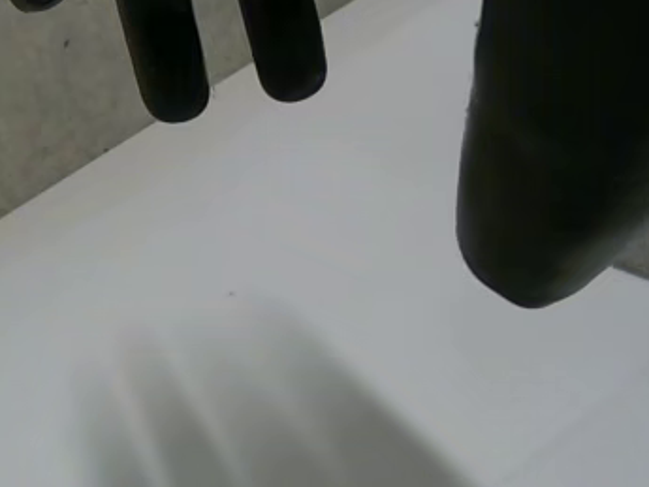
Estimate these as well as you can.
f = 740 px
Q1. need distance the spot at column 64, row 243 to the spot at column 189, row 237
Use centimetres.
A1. 13.3 cm

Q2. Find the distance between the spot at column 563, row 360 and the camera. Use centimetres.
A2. 23.2 cm

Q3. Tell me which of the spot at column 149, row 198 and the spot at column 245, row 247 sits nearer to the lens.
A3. the spot at column 245, row 247

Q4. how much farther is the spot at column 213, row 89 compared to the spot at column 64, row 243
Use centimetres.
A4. 15.8 cm

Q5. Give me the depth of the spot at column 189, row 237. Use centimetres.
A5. 41.6 cm

